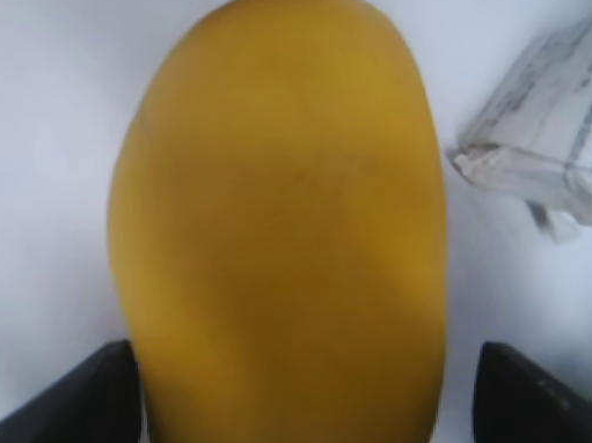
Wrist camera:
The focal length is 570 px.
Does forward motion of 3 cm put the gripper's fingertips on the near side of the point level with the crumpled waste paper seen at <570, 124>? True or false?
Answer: false
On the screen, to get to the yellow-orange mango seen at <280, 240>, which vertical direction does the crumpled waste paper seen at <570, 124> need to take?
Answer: down
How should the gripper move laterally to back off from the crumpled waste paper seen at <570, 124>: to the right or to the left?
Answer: left
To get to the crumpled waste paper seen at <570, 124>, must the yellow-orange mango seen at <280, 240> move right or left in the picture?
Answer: right
